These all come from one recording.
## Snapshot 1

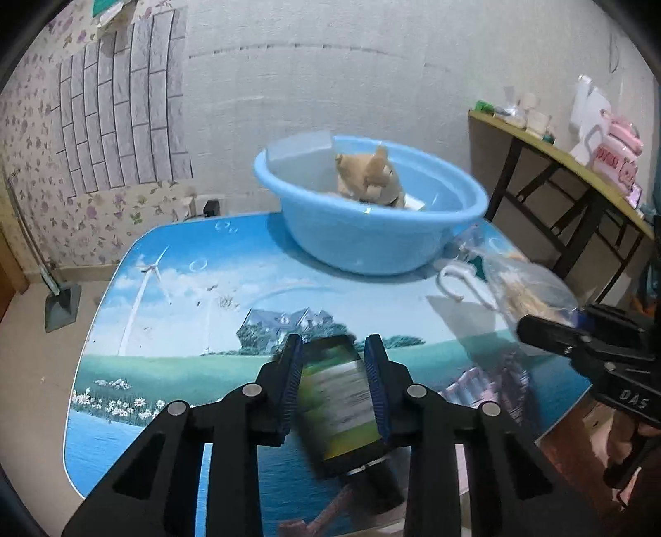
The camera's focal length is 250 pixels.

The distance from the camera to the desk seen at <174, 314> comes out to 19.7 cm.
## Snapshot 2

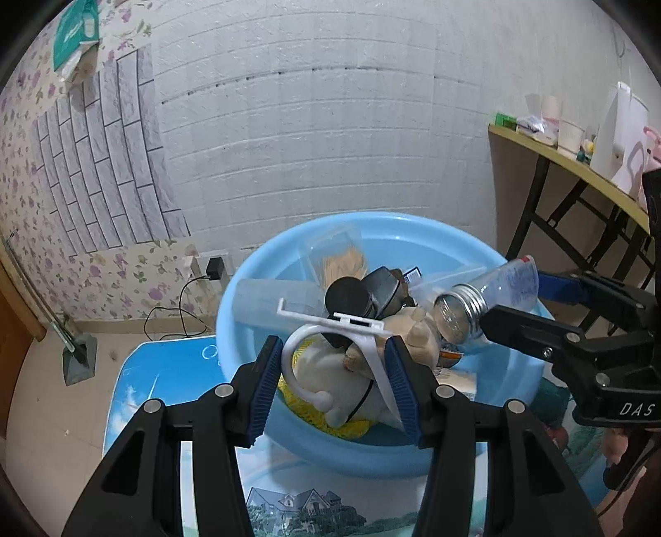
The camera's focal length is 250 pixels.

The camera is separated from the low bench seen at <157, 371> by 22.6 cm.
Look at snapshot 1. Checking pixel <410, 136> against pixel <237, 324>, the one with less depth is pixel <237, 324>.
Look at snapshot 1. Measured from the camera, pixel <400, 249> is 21.0 cm away.
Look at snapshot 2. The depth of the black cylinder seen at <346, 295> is 12.7 cm.
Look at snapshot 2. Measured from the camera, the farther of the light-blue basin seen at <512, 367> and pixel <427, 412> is the light-blue basin seen at <512, 367>.
